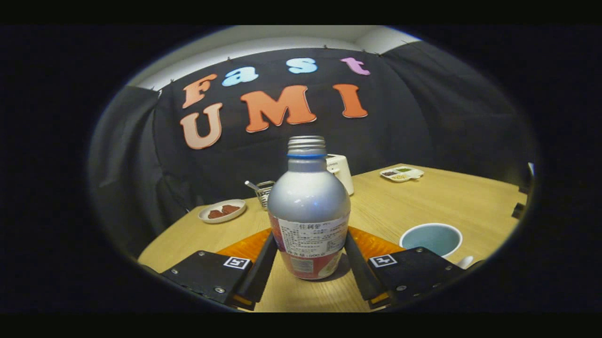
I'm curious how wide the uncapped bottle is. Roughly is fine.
6 centimetres

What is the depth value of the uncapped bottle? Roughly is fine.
9 centimetres

